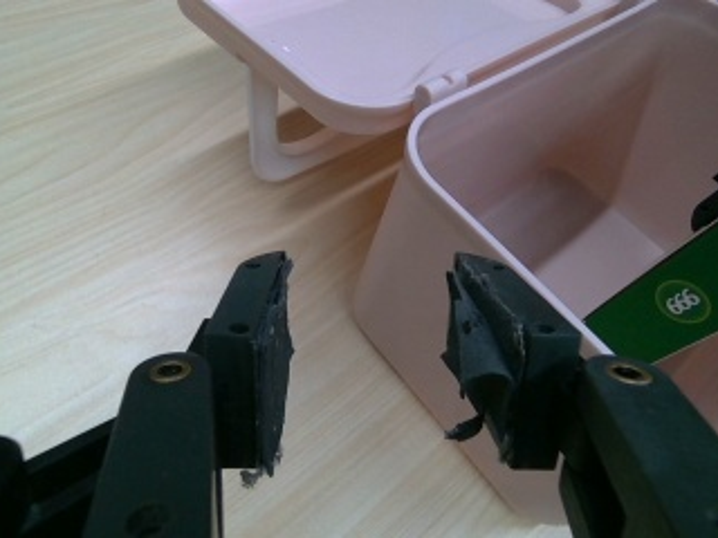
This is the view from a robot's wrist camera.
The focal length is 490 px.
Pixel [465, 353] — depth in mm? 87 mm
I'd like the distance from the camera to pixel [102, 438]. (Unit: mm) 67 mm
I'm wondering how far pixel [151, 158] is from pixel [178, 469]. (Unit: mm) 280 mm
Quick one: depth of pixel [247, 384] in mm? 75 mm
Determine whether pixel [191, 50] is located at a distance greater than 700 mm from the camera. nope
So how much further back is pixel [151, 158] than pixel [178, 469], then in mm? 241 mm
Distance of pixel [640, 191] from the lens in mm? 328 mm
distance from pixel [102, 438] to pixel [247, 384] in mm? 22 mm
